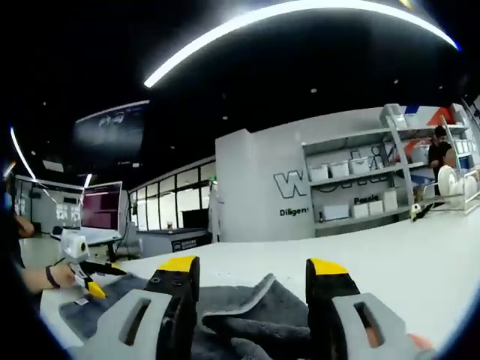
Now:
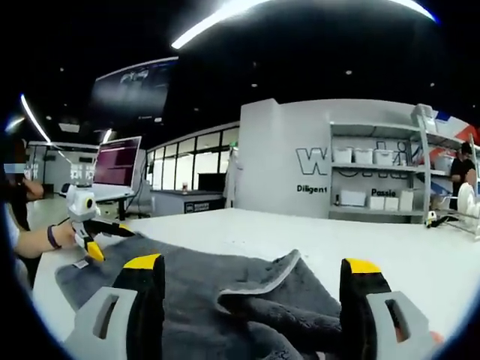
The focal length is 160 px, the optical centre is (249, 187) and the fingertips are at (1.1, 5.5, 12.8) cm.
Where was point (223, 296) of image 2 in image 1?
[205, 318]
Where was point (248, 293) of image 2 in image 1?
[226, 314]
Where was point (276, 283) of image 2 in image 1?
[252, 304]
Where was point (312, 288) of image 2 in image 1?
[291, 305]
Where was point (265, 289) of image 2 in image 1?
[242, 310]
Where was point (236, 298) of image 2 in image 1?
[217, 319]
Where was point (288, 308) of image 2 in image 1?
[261, 323]
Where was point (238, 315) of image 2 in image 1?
[222, 334]
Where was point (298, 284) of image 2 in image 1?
[276, 303]
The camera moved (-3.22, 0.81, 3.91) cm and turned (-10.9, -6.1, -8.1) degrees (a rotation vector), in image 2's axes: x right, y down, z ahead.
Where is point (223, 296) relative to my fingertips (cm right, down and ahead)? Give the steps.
In image 1: (205, 318)
Lens distortion: too large to triangulate
Depth by eye ~ 15.0 cm
Right of the camera ~ -3.0 cm
Down from the camera ~ 12.5 cm
Offset = (right, down, depth) - fingertips = (-3.0, 12.5, 15.0) - (1.1, 5.5, 12.8) = (-4.1, 7.0, 2.2) cm
If I closed now, would that point be between the fingertips? no
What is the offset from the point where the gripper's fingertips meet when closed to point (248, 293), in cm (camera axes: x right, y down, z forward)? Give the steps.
In image 1: (226, 314)
Lens distortion: too large to triangulate
Depth by eye ~ 15.4 cm
Right of the camera ~ -0.1 cm
Down from the camera ~ 12.2 cm
Offset = (right, down, depth) - fingertips = (-0.1, 12.2, 15.4) - (1.1, 5.5, 12.8) = (-1.2, 6.7, 2.6) cm
If I closed now, would that point be between the fingertips? no
